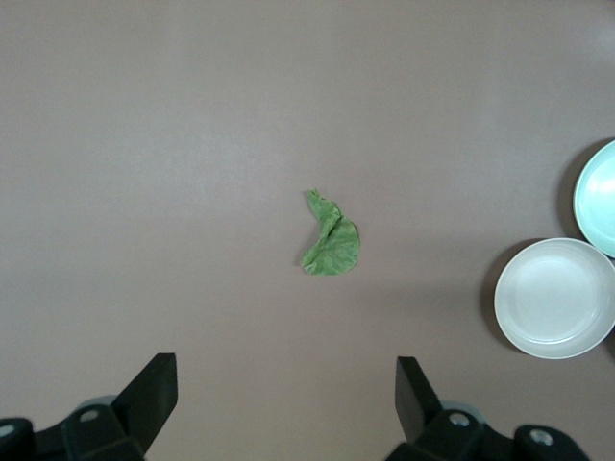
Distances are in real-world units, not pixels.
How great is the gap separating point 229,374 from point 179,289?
0.17 meters

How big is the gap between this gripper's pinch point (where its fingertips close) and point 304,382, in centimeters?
52.0

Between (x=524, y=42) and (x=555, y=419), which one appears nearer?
(x=524, y=42)

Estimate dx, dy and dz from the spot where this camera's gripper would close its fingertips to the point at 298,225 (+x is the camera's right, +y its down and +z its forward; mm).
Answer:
(-10, -78, 458)

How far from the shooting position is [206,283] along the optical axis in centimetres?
63.8

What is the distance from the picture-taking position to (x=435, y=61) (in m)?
0.59

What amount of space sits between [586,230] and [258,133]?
0.55 metres

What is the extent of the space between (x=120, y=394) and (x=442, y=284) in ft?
1.89

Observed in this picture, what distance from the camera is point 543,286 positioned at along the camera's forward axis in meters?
0.60

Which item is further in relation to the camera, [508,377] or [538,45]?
[508,377]

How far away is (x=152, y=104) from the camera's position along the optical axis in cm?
61.5

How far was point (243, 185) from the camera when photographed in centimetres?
62.0

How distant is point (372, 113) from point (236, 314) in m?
0.41

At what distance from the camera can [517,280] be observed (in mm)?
602

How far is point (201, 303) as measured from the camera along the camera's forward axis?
64.2cm

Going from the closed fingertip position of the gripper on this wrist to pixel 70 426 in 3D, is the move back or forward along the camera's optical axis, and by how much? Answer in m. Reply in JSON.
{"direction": "back", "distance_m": 0.061}

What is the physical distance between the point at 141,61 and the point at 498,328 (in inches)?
29.21

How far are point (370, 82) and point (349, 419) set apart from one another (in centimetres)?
57.2

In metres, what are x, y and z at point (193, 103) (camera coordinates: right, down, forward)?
(-0.193, -0.217, 0.612)

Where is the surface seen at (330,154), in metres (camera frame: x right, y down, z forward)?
(0.032, -0.132, 0.609)

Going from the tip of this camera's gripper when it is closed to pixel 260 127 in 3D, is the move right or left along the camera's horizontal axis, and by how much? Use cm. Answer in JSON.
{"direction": "left", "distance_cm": 7.1}

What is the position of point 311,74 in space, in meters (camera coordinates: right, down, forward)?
(0.002, -0.259, 0.599)

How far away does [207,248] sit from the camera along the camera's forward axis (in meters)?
0.63

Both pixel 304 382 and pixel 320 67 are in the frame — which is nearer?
pixel 320 67

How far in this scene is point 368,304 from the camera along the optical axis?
2.063 ft
